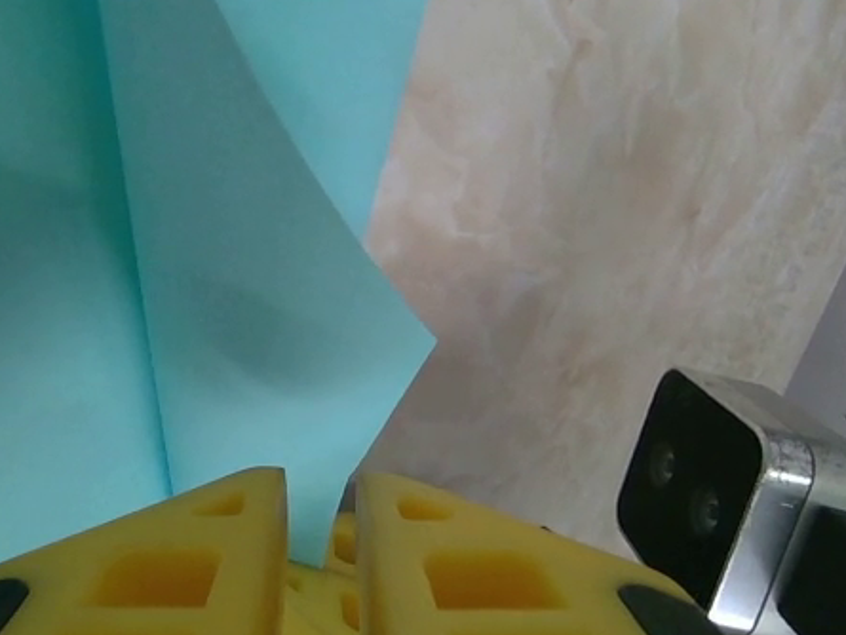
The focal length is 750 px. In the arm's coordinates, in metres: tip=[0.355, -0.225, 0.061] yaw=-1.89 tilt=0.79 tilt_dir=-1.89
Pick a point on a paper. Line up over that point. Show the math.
Paper: at (82, 291)
Spot straight below the gripper: (155, 381)
Offset right in the image ≈ -0.006 m
Offset up in the image ≈ 0.016 m
Image right, in the arm's axes = (cos(yaw), sin(yaw)) = (cos(-1.89), sin(-1.89)) = (-0.314, -0.949)
Image up, in the arm's axes = (-sin(yaw), cos(yaw)) = (0.949, -0.314)
Move = offset right · image right + offset up · image up = -0.006 · (-0.314, -0.949) + 0.016 · (0.949, -0.314) = (0.017, 0.001) m
New position = tip + move = (0.355, -0.225) + (0.017, 0.001) = (0.372, -0.224) m
Length of the move = √(0.017² + 0.001²) = 0.017 m
Already lined up (within 0.02 m)? 0.017 < 0.02, so yes
